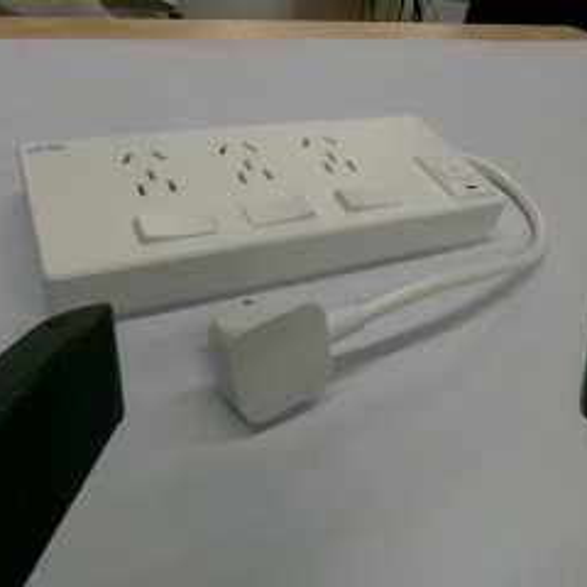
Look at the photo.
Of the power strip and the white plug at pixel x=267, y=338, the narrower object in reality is the white plug.
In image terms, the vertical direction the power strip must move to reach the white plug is down.
